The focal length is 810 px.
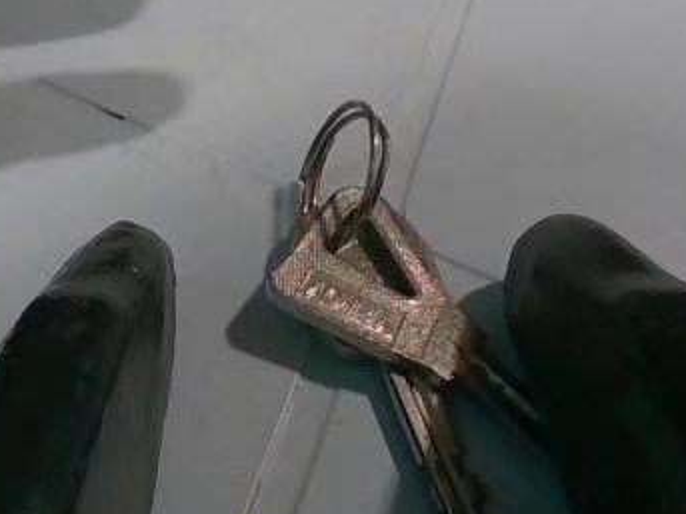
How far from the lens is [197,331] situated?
0.107 metres

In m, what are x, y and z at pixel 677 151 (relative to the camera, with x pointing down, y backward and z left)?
(-0.016, -0.128, -0.051)

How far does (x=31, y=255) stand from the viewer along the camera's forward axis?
0.112m

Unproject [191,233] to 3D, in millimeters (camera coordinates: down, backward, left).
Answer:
(-3, -116, 22)

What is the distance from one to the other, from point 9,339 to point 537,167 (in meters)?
0.083

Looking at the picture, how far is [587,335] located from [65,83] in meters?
0.093

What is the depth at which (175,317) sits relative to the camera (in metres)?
0.104

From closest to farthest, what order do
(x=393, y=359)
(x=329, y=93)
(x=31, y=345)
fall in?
(x=31, y=345) < (x=393, y=359) < (x=329, y=93)

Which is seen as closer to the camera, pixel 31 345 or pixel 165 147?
pixel 31 345

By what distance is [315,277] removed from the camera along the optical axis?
0.331 ft

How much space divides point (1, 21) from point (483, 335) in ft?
0.326

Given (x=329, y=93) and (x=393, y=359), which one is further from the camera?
(x=329, y=93)

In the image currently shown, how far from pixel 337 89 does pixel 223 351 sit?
0.164 ft

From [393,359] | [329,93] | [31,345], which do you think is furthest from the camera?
[329,93]

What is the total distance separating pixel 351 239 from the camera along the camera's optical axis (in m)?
0.109

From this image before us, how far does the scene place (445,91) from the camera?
0.436 feet

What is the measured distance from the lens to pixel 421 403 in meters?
0.100

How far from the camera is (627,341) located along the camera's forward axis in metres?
0.074

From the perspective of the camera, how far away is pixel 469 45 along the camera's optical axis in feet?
0.456

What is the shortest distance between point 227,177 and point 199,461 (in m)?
0.044

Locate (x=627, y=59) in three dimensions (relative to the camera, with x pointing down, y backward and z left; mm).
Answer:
(-34, -139, -48)

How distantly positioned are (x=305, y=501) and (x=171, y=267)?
0.034 metres

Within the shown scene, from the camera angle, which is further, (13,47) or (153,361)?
(13,47)
